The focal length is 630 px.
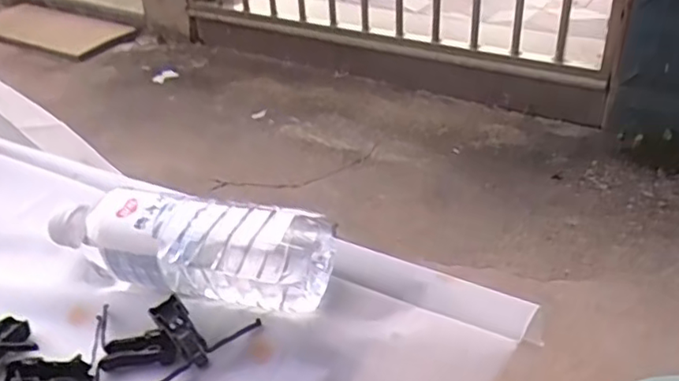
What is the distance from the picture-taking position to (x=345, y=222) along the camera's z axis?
148.3cm

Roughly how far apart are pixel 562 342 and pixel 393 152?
717mm

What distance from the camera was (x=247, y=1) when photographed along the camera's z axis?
7.173ft

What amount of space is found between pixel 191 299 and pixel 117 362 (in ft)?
0.202

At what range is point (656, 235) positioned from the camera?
4.081ft

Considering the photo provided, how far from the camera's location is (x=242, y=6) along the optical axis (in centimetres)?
223.3

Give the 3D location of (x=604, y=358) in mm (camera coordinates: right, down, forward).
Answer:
(427, 272, 991)

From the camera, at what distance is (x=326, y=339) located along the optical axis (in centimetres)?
38.5

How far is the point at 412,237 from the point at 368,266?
0.930m

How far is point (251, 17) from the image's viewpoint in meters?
2.159

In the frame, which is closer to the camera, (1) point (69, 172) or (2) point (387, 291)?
(2) point (387, 291)

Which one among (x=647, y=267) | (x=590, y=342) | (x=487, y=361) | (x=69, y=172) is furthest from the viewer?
(x=647, y=267)

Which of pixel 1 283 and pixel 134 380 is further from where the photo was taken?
pixel 1 283

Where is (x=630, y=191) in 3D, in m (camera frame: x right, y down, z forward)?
(0.642, 0.003, 1.358)

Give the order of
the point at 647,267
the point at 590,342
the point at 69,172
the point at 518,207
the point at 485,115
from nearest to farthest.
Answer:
the point at 69,172 < the point at 590,342 < the point at 647,267 < the point at 518,207 < the point at 485,115

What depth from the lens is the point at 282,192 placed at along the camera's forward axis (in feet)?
4.953

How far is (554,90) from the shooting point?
5.176 feet

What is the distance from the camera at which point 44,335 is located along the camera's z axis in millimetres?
433

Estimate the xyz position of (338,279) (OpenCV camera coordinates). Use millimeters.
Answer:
(0, 63, 443)

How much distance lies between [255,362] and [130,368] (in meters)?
0.080

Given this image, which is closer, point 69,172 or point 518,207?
point 69,172

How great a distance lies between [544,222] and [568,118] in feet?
1.421

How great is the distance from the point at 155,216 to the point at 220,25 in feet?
6.367
